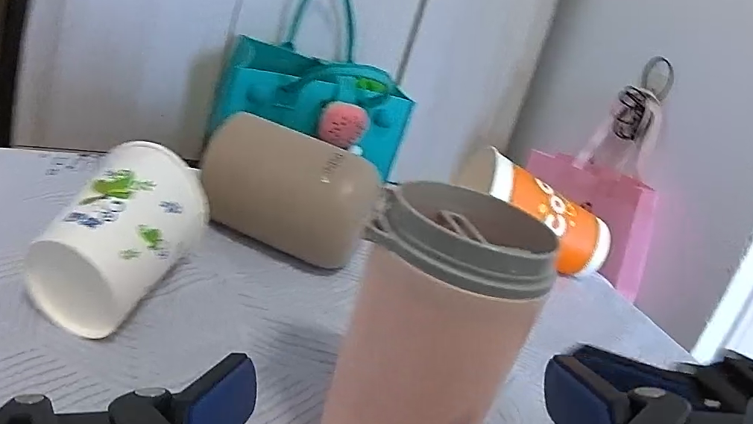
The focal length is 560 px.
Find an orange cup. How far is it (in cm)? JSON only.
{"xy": [584, 238], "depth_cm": 46.2}
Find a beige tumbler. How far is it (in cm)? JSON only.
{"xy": [460, 275], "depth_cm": 15.7}
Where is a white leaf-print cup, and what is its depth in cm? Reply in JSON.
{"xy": [141, 214], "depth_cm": 22.5}
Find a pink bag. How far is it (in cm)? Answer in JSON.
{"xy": [613, 190], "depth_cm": 93.3}
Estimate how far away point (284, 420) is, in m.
0.218
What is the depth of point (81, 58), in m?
0.746
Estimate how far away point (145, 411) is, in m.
0.089
